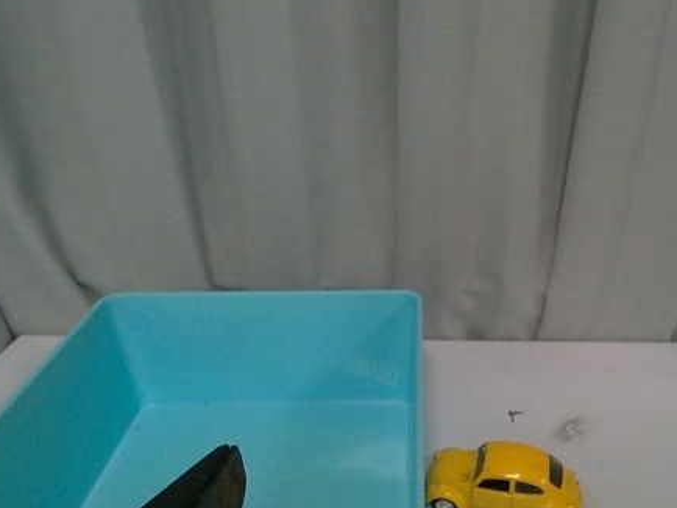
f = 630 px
wrist view, fingers at the yellow beetle toy at [504, 483], up or down? down
Whether the yellow beetle toy at [504, 483] is to the gripper's right. Answer yes or no. yes
How much more forward travel do the fingers need to be level with the yellow beetle toy at [504, 483]? 8.6 inches
